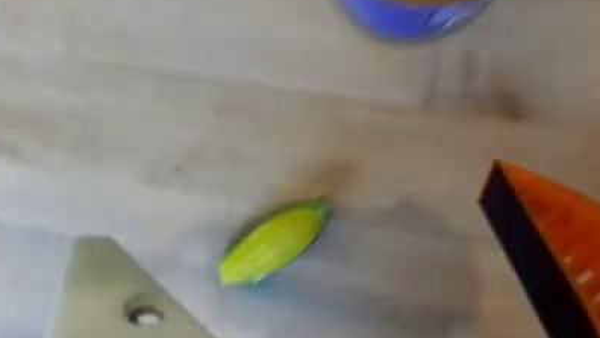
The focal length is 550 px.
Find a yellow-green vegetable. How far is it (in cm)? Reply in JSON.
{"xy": [282, 237], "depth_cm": 40.2}
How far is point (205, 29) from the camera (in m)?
0.47
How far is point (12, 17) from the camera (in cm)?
49.9
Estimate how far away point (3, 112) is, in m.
0.48
